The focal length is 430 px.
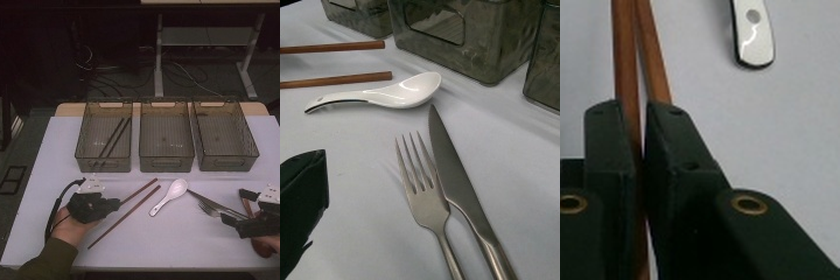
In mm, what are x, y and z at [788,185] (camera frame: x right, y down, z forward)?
(30, 16, 164)

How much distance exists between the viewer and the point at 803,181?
16.7 centimetres

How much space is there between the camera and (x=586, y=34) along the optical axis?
0.537 ft

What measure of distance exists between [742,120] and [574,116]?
6.4 centimetres

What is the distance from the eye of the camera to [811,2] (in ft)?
0.703

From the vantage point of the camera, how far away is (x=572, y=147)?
5.55 inches

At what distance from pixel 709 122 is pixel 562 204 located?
0.334ft

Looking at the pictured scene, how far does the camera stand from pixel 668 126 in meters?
0.089

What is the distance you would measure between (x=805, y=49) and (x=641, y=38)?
7.4 cm

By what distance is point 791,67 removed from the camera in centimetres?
19.1

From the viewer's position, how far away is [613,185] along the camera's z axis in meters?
0.075

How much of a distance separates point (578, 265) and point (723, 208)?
2.5cm

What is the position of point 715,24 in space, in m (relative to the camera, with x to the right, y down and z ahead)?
(0.006, -0.050, 0.189)

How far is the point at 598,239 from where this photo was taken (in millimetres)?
61

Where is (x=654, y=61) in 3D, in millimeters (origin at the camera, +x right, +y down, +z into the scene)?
(-18, -30, 164)

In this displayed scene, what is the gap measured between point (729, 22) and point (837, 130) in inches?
2.44

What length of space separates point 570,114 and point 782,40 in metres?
0.101

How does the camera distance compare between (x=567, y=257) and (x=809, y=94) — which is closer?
(x=567, y=257)

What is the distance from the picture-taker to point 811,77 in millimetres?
192
